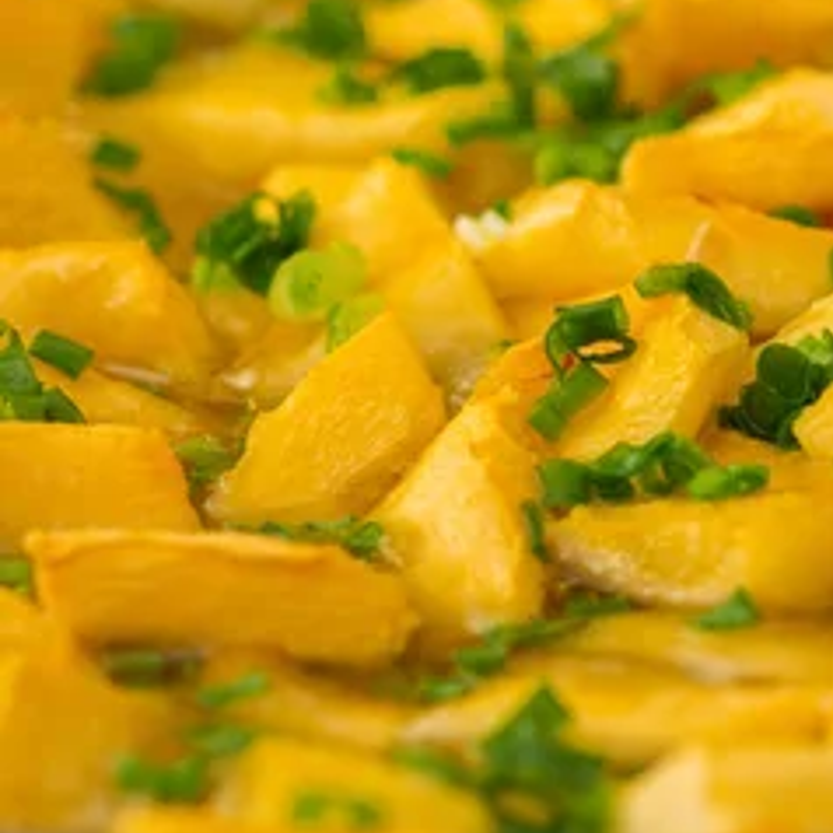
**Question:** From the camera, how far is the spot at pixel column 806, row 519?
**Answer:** 452 mm

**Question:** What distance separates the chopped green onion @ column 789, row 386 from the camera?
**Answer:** 484 mm

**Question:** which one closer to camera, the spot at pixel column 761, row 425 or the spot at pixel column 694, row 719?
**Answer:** the spot at pixel column 694, row 719

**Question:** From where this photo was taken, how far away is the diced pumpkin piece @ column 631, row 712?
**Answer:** 419 mm

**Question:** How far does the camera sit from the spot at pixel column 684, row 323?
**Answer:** 487 mm

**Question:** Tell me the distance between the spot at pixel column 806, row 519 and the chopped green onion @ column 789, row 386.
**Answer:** 34 mm

